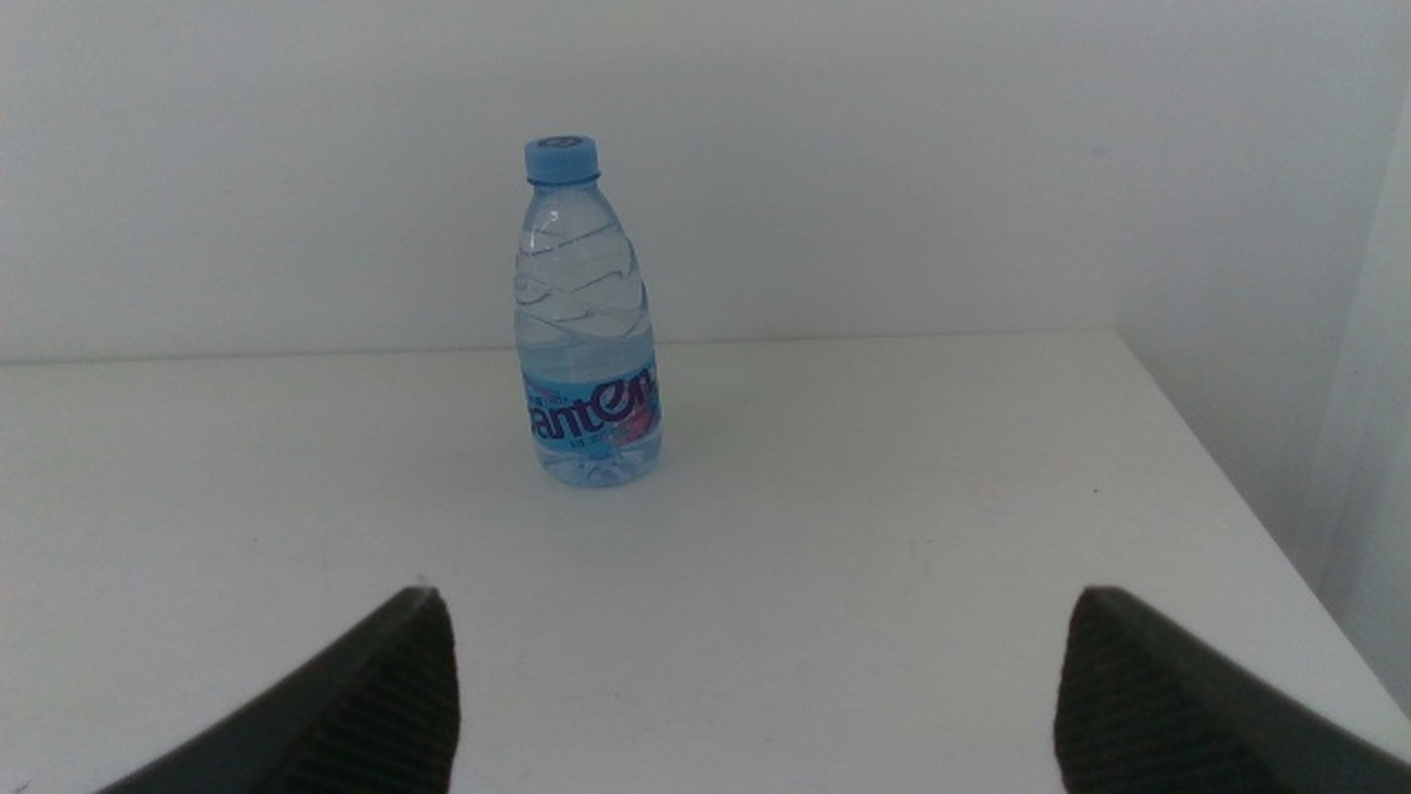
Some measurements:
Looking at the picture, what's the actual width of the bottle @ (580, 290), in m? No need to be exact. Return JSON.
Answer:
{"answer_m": 0.06}
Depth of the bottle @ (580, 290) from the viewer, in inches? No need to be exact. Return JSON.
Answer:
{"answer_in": 18}
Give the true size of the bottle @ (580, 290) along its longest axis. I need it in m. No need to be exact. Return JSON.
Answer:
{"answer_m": 0.17}
